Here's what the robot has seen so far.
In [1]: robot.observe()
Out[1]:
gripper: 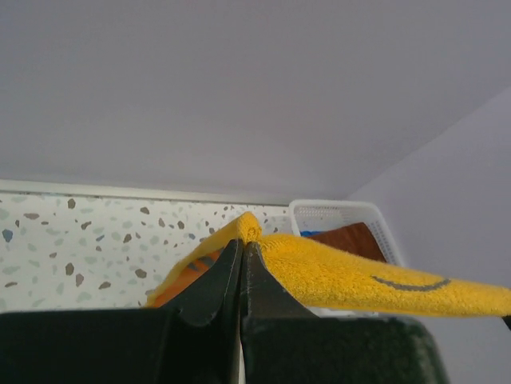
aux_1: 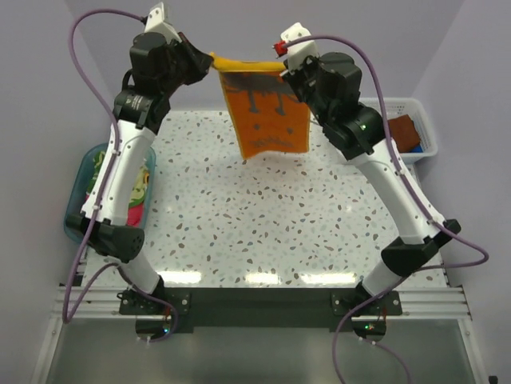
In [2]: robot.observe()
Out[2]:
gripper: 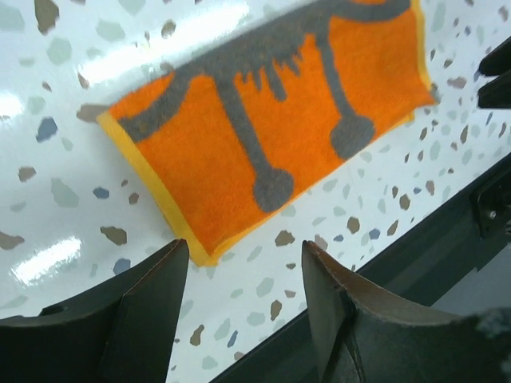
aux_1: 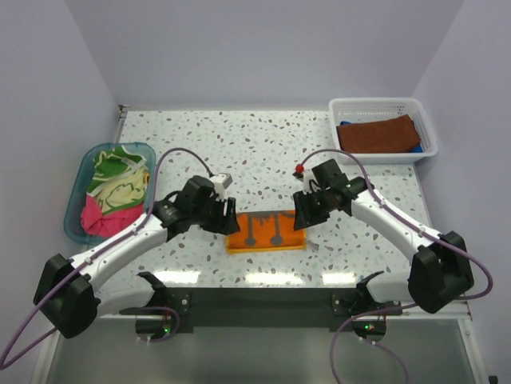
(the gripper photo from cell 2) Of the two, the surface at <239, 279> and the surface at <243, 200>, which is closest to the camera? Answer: The surface at <243, 200>.
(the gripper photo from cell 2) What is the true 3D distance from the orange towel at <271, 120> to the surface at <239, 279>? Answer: 5.3 inches.
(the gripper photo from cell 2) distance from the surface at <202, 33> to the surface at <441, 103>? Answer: 10.2 inches.
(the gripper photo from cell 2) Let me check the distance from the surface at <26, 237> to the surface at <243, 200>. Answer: 5.5 inches.
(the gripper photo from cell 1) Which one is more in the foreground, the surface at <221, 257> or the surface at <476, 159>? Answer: The surface at <221, 257>.
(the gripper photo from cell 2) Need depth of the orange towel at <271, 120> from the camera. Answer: 9.1 inches.
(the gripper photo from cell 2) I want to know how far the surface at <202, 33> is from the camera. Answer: 8.4 inches.
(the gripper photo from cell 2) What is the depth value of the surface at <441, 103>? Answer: 12.9 inches.
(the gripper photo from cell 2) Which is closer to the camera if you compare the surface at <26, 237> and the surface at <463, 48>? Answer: The surface at <26, 237>.
